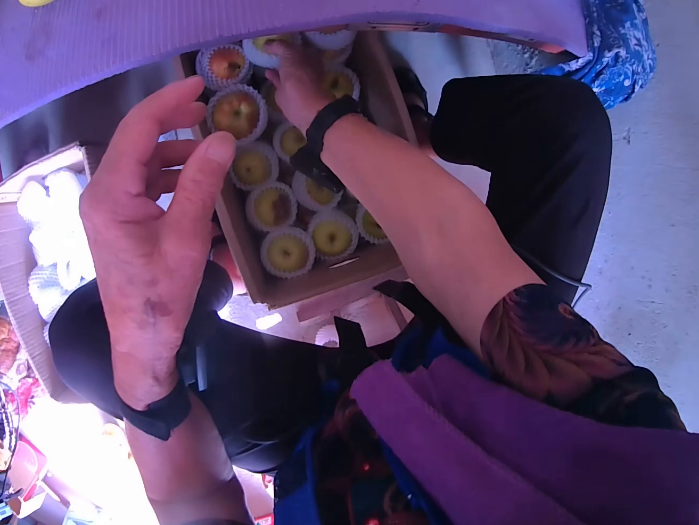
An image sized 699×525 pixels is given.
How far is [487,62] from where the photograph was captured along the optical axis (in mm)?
685

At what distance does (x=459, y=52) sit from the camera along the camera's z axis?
0.666 m

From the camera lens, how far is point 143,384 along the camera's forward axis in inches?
5.68

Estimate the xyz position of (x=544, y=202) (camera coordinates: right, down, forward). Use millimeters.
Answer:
(188, -53, 267)

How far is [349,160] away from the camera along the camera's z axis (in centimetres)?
29.3

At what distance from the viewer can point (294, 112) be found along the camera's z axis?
1.096 ft

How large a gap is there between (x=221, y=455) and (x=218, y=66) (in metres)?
0.463

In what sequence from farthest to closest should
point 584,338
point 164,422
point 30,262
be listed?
point 30,262
point 164,422
point 584,338

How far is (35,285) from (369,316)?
70.4 cm

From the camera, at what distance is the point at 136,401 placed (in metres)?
0.150

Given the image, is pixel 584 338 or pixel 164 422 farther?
pixel 164 422

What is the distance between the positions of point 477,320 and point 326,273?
0.362 m

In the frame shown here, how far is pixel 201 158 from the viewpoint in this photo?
132 mm

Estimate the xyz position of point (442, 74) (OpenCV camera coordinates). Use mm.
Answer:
(232, -431, 652)

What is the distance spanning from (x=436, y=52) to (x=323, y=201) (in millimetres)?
496

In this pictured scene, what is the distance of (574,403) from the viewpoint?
4.82 inches

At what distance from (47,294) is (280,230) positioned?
18.68 inches

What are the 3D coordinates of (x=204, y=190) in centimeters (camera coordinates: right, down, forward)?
(-6.4, -3.2, 13.3)

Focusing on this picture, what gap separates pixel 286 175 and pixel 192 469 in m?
0.452

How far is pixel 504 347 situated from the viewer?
171 mm

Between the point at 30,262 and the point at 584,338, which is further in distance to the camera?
the point at 30,262

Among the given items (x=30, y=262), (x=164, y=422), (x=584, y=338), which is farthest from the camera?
(x=30, y=262)
